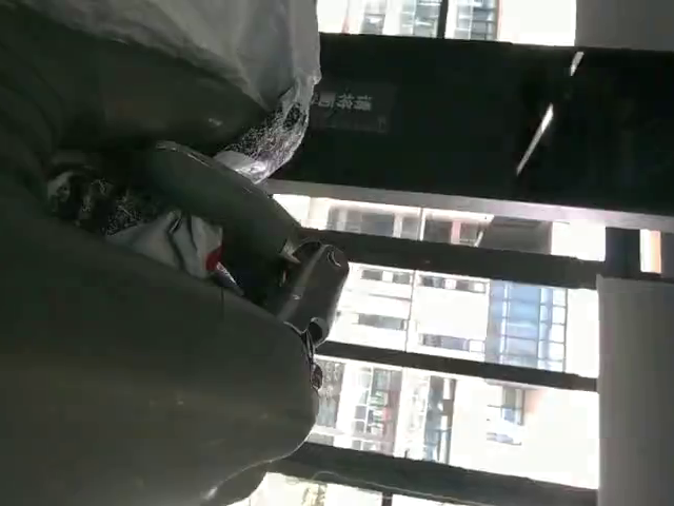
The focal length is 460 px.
**Camera distance of the spot at pixel x=628, y=386?
(A) 0.92 metres (B) 1.90 metres**
(B) 1.90 metres

**Estimate depth: the spot at pixel x=502, y=272.
(A) 2.11 metres (B) 1.04 metres**
(A) 2.11 metres

**Need depth of the spot at pixel x=617, y=485 from the camera.
(A) 1.81 metres (B) 2.84 metres**
(A) 1.81 metres

